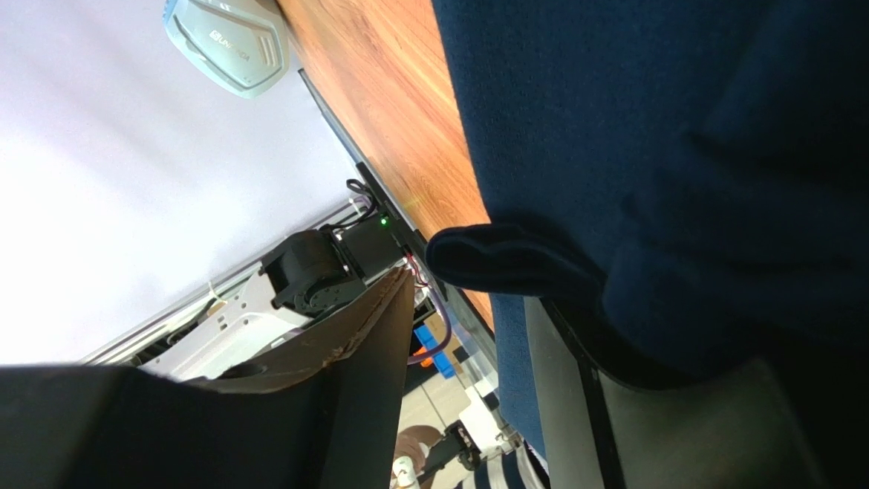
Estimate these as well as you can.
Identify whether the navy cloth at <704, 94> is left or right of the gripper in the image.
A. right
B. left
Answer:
A. right
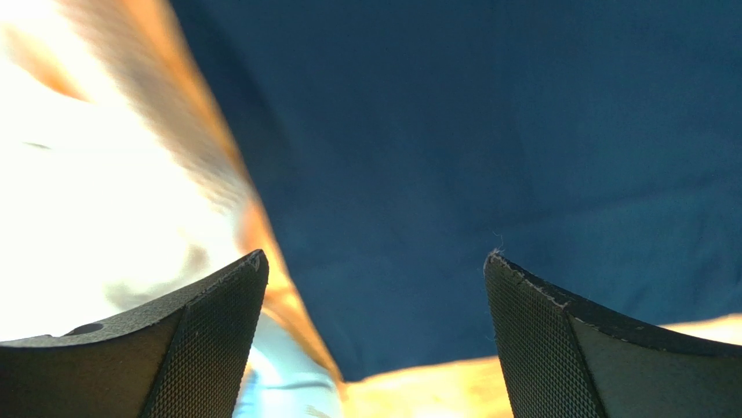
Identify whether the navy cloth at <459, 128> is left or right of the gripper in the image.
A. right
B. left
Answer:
A. right
